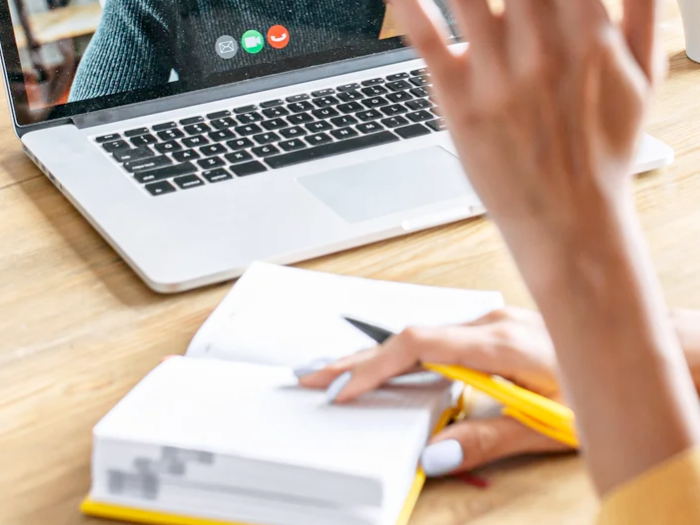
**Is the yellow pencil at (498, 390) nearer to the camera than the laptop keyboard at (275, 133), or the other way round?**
yellow pencil

